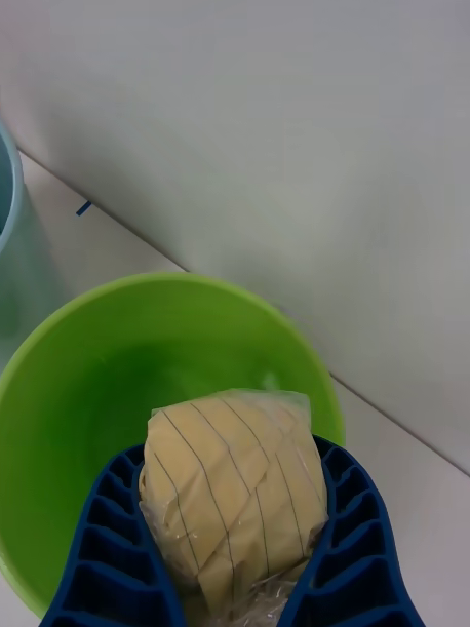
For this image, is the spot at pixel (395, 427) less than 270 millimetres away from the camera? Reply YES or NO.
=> NO
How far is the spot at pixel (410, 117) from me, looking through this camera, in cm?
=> Roughly 18.7 centimetres
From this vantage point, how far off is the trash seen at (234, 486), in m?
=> Roughly 0.097 metres
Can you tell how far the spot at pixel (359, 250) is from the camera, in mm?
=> Roughly 273 millimetres
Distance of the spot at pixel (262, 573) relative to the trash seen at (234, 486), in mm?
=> Roughly 21 millimetres
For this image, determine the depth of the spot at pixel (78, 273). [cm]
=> Roughly 42.6 centimetres
